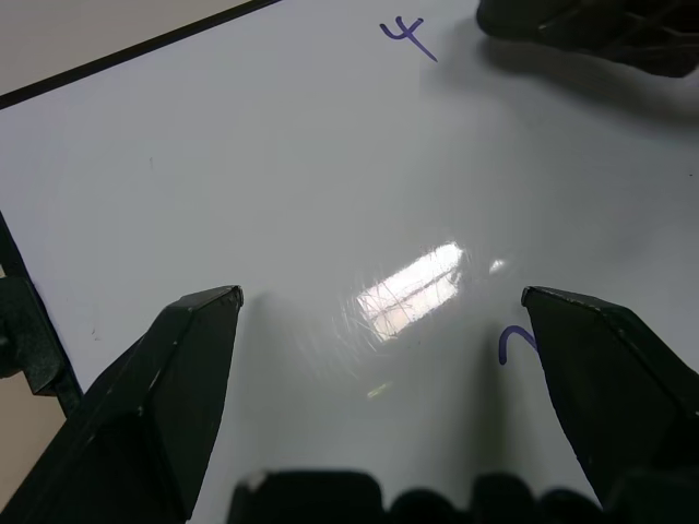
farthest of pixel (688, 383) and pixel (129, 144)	pixel (129, 144)
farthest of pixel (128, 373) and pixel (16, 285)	pixel (16, 285)
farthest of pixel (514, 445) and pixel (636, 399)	pixel (514, 445)
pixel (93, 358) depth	110mm
